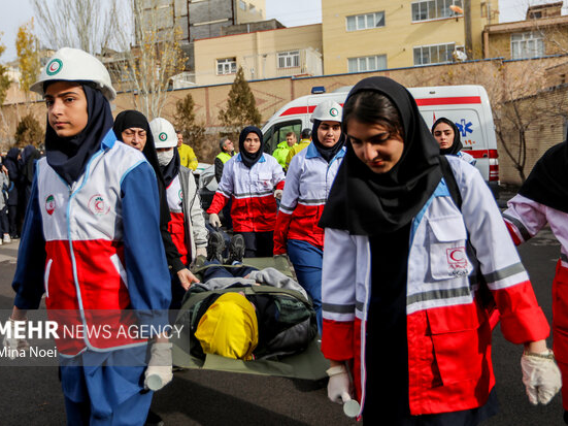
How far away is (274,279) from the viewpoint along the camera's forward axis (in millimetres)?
4328

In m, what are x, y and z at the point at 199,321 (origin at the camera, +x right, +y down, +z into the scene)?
(-0.63, 0.80, 3.77)

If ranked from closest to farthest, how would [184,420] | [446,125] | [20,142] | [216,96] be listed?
[184,420] < [446,125] < [20,142] < [216,96]

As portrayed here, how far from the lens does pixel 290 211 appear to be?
4751 millimetres

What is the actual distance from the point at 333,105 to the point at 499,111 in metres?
18.6

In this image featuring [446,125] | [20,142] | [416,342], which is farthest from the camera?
[20,142]

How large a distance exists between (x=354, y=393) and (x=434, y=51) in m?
35.7

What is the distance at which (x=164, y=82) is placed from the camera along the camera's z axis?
89.5 feet

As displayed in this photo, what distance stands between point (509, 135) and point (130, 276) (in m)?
21.5

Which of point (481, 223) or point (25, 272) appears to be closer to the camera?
point (481, 223)

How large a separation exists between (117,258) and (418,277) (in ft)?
4.34

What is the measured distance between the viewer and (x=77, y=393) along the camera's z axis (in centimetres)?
228

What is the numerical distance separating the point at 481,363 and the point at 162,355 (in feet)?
4.48

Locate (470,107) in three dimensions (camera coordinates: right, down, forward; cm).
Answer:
(418, -236, 1143)

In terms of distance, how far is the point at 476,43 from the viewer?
33122 millimetres

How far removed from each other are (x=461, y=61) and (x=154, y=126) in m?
24.4

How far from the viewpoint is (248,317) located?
3.65 meters

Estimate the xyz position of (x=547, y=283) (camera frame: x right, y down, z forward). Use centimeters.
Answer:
(372, 99, 719)

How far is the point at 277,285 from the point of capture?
4.28 m

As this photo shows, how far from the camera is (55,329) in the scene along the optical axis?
237cm

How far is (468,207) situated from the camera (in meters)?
1.98

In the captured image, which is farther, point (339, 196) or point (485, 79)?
point (485, 79)

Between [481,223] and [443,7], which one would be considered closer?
[481,223]
